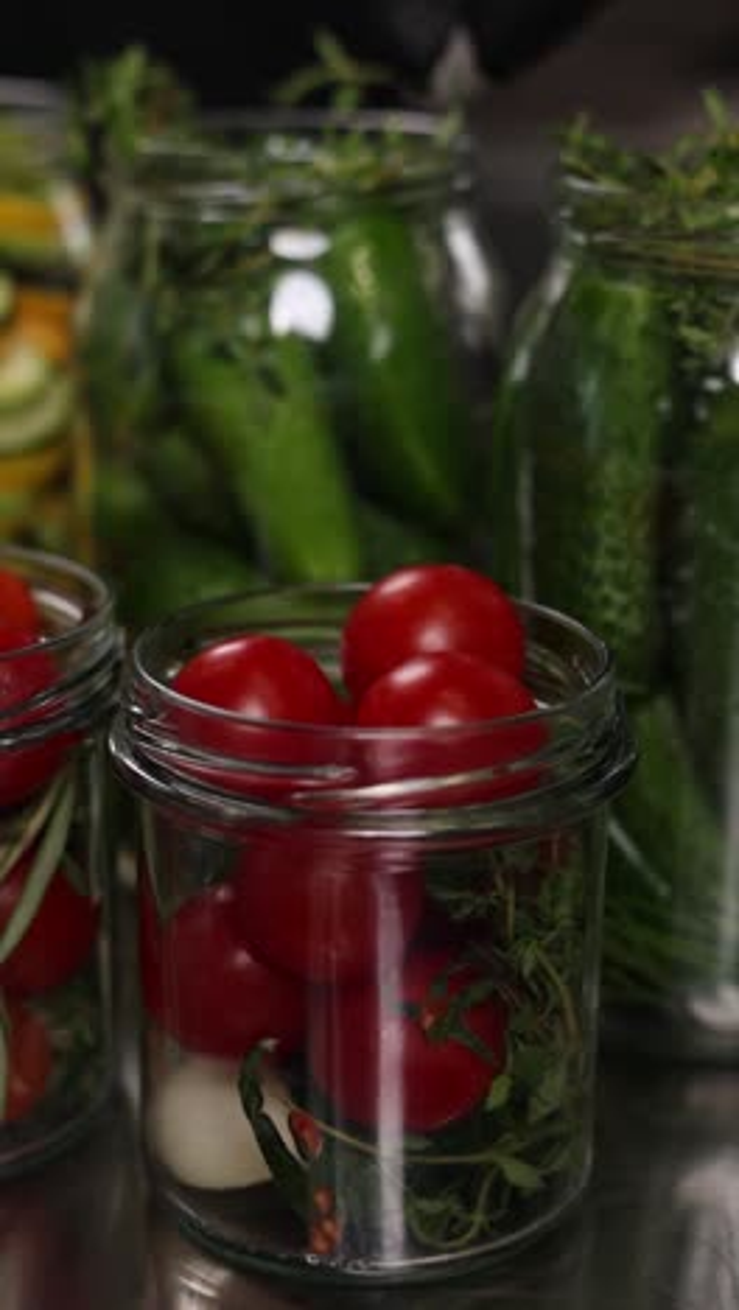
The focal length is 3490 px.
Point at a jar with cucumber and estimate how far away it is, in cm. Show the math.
Location: (286, 356)
Endpoints: (236, 586), (342, 116)
Span in the image = sqrt((342 - 236)**2 + (586 - 116)**2) = 482 px
Physical span ~ 10.8 cm
Depth = focal length * physical span / span in the image = 3490 * 10.8 / 482 = 78.2 cm
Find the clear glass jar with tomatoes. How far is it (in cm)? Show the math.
Location: (370, 919)
Endpoints: (365, 1277), (376, 583)
Span in the image = sqrt((376 - 365)**2 + (1277 - 583)**2) = 694 px
Physical span ~ 12.8 cm
Depth = focal length * physical span / span in the image = 3490 * 12.8 / 694 = 64.4 cm
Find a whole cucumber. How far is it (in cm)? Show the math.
Location: (600, 463)
Endpoints: (589, 267), (634, 692)
Span in the image = sqrt((634 - 589)**2 + (692 - 267)**2) = 427 px
Physical span ~ 8.7 cm
Depth = focal length * physical span / span in the image = 3490 * 8.7 / 427 = 71.1 cm
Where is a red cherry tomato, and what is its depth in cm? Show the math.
Location: (407, 1045)
Endpoints: (312, 1067), (505, 1023)
Span in the image = sqrt((505 - 312)**2 + (1067 - 1023)**2) = 198 px
Physical span ~ 3.6 cm
Depth = focal length * physical span / span in the image = 3490 * 3.6 / 198 = 63.5 cm
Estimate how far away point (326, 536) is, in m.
0.767
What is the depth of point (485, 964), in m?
0.636
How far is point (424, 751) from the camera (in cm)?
62.0
